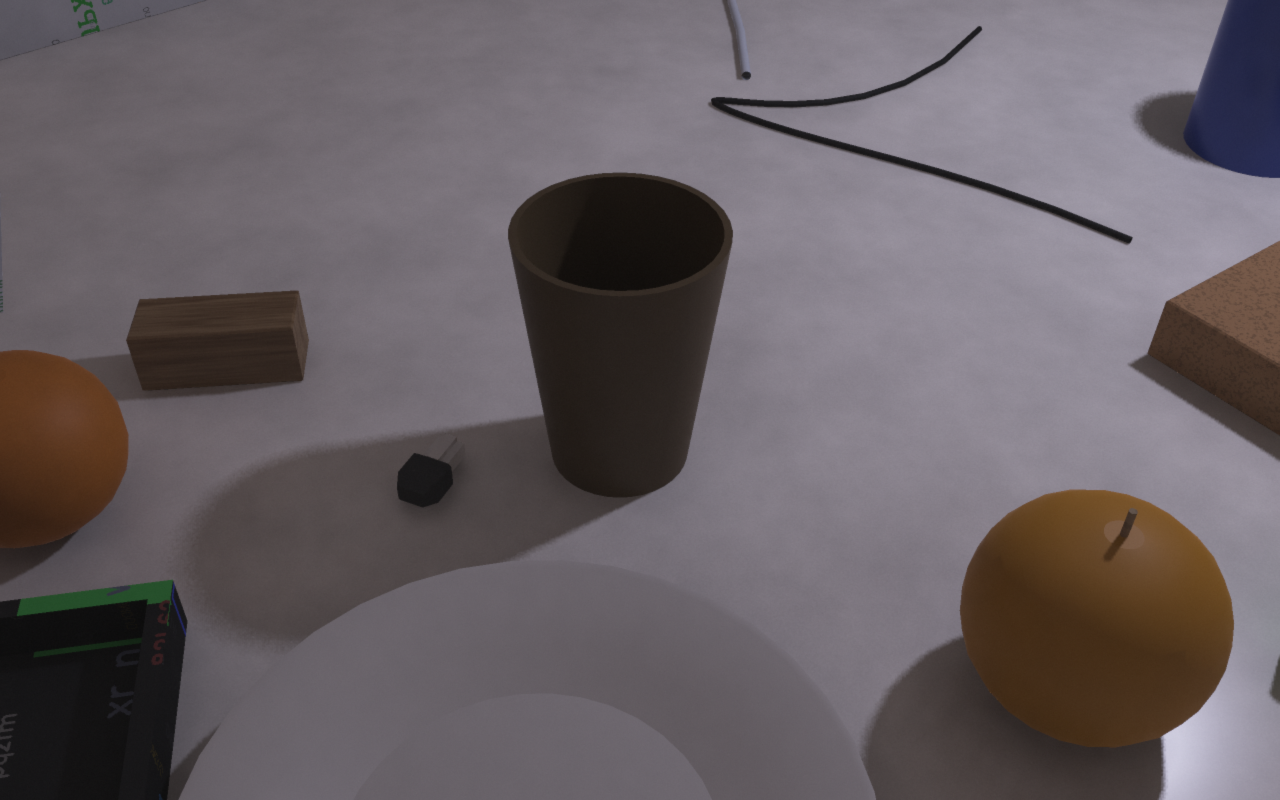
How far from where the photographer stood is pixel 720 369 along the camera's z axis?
0.549 metres

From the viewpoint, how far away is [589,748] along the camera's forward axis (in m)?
0.395

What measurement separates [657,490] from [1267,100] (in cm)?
41.9

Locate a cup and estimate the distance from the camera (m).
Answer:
[620, 341], 0.423 m

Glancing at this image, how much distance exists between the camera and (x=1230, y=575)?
18.13 inches

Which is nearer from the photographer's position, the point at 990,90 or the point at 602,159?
the point at 602,159

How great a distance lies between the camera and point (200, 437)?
20.08 inches

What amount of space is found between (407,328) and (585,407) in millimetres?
150

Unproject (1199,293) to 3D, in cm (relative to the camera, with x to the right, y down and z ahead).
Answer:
(24.9, -4.7, 54.5)

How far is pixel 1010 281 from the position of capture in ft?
1.981

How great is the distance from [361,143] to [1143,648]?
0.508m

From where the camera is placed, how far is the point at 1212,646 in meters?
0.363

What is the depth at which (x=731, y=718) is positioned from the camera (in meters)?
0.396

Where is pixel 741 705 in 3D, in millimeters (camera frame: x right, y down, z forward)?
(33, 99, 398)

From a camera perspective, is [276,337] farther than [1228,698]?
Yes

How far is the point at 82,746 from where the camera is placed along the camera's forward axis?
394mm

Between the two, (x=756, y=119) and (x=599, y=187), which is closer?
(x=599, y=187)

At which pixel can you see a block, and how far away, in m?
(218, 340), 0.518 m

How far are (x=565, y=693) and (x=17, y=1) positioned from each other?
2.001 ft
